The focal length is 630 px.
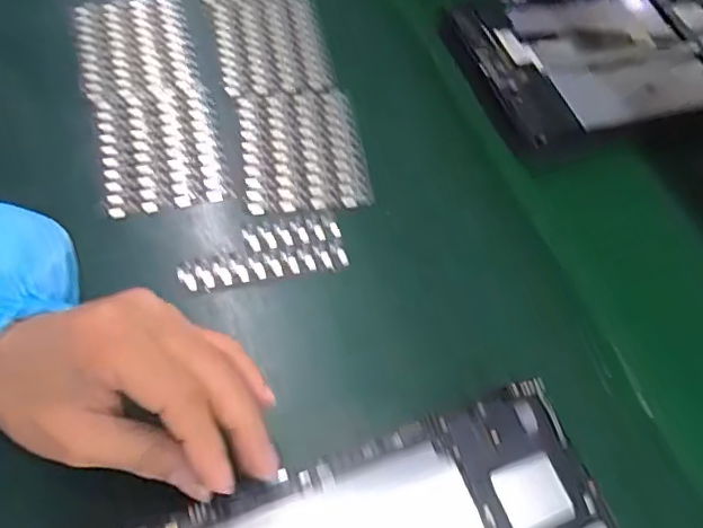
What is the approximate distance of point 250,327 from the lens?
1.203 ft

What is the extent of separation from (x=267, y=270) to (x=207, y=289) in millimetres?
37

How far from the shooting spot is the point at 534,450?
0.311 meters

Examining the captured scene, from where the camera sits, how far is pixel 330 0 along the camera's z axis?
93.9cm

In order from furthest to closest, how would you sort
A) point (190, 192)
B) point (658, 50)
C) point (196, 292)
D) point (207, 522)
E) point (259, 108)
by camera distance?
point (658, 50), point (259, 108), point (190, 192), point (196, 292), point (207, 522)

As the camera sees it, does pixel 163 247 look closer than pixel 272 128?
Yes

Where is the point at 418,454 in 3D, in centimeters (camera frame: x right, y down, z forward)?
(3.2, 9.2, 30.6)

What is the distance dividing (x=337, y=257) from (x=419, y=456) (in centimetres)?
13.5

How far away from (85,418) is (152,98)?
10.40 inches

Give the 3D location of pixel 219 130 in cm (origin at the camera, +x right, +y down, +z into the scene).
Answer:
(-9.1, -9.2, 43.4)

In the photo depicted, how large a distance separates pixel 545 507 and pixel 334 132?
0.270 meters

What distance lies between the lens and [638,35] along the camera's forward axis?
0.506m

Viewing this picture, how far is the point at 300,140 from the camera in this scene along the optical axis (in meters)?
0.434

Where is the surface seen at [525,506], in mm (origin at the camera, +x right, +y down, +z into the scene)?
(82, 114, 298)

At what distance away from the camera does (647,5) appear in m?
0.525

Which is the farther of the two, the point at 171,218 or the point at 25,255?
the point at 171,218

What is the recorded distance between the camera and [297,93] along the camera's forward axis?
1.504 feet

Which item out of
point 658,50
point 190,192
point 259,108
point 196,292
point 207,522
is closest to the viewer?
point 207,522

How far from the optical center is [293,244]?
391mm

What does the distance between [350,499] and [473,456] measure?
63mm

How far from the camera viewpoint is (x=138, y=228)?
1.282 feet

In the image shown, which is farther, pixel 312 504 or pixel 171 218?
pixel 171 218

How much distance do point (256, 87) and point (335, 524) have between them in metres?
0.307
